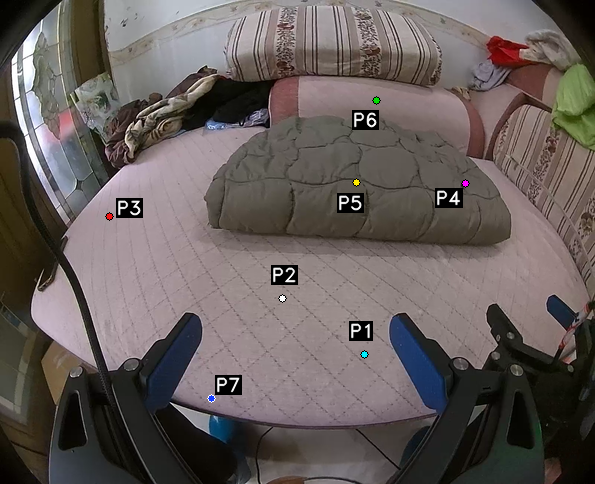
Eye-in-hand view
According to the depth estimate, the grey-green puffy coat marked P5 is 11.1 inches from the camera.
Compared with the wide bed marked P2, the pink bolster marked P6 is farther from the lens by 12.5 inches.
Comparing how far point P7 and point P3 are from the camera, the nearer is point P7.
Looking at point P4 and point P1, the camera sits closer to point P1.
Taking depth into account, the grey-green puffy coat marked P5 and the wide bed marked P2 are 6.8 inches apart.
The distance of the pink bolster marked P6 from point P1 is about 28.3 inches.
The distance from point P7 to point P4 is 18.8 inches.
